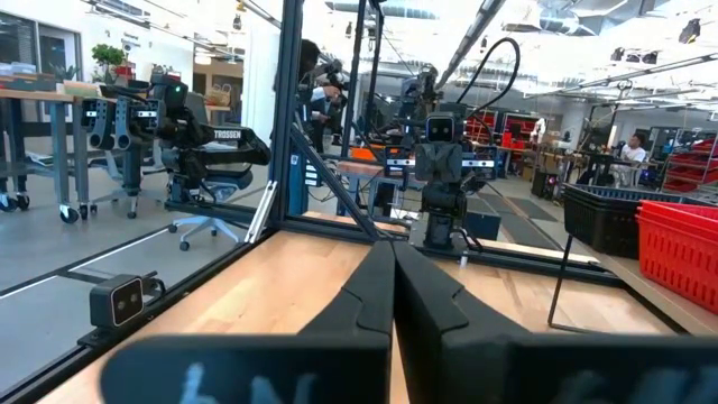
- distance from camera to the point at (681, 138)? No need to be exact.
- About 4.9 metres
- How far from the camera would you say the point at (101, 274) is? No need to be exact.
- About 2.0 metres
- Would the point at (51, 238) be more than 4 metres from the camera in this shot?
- No
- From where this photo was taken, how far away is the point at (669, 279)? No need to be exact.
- About 0.3 metres
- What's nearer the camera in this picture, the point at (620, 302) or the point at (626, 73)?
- The point at (620, 302)
